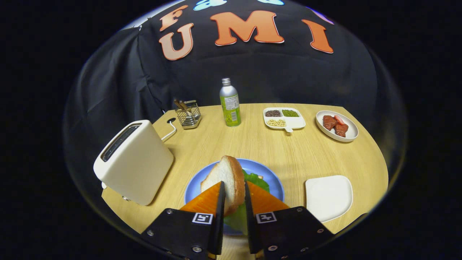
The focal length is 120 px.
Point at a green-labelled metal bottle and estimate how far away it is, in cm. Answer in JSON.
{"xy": [228, 92], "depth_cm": 37.5}
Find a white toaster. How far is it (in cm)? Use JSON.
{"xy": [142, 165], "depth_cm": 20.1}
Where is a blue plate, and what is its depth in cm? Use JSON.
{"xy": [252, 167], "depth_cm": 27.1}
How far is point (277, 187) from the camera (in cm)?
21.4
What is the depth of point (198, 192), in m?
0.224
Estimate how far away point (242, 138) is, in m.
0.401
